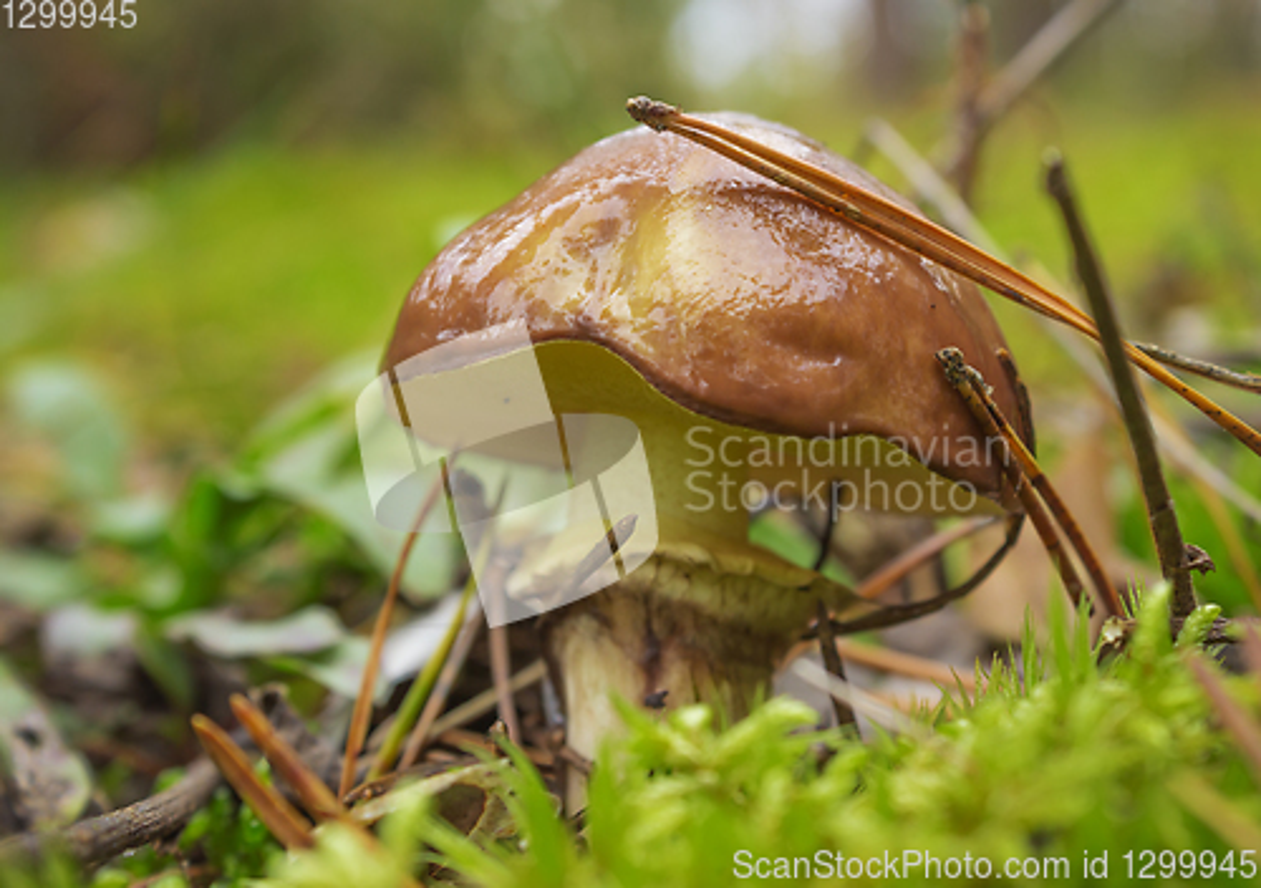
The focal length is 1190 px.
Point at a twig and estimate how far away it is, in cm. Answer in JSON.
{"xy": [1128, 397], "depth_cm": 10.6}
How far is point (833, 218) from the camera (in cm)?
12.1
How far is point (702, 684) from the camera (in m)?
0.14
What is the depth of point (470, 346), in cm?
11.8
